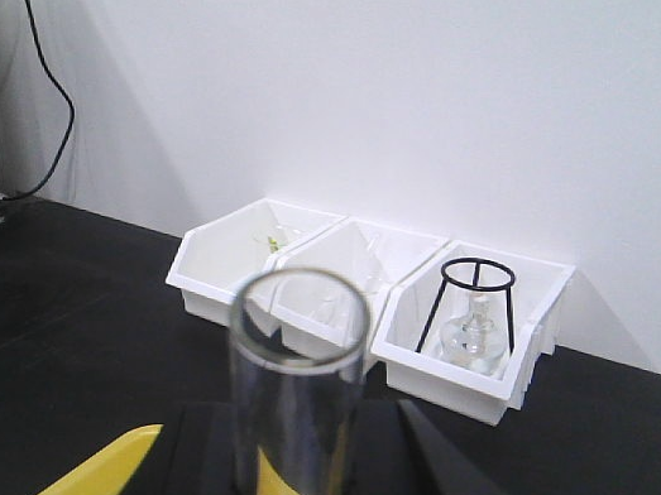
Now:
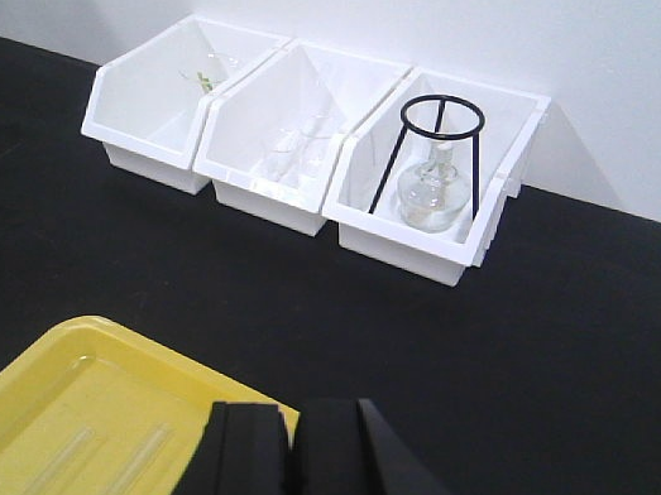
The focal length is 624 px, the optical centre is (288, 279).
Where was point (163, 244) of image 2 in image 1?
[227, 375]
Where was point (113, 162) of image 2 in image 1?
[187, 309]
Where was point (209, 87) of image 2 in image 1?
[275, 249]
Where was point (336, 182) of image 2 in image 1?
[384, 324]
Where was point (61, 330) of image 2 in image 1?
[134, 435]
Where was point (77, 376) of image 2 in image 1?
hidden
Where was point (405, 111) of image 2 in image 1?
[444, 269]
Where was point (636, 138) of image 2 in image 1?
[657, 302]
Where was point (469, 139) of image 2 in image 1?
[502, 292]
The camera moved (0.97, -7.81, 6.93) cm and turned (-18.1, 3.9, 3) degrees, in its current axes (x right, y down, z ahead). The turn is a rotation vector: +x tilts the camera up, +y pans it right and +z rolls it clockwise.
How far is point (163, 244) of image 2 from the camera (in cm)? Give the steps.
Same point in image 1: (227, 375)
Lens distortion: small
With the camera's turn undone = (227, 375) rotated by (18.1, -3.9, -3) degrees = (183, 180)
Parallax in y = 180 - 244 = -64 px
Pixels from centre = 180 - 279 = -99 px
Depth = (focal length * move down - pixels from centre * move ahead) / parallax = (624 * (-7.81) - (-99) * 6.93) / (-64) = (-4873.44 - (-686.07)) / (-64) = -4187.37 / (-64) = 65.4 cm
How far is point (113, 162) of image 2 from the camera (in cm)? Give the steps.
Same point in image 1: (187, 309)
Lens distortion: small
With the camera's turn undone = (187, 309) rotated by (18.1, -3.9, -3) degrees = (135, 114)
Parallax in y = 114 - 162 = -48 px
Pixels from centre = 114 - 279 = -165 px
Depth = (focal length * move down - pixels from centre * move ahead) / parallax = (624 * (-7.81) - (-165) * 6.93) / (-48) = (-4873.44 - (-1143.45)) / (-48) = -3729.99 / (-48) = 77.7 cm
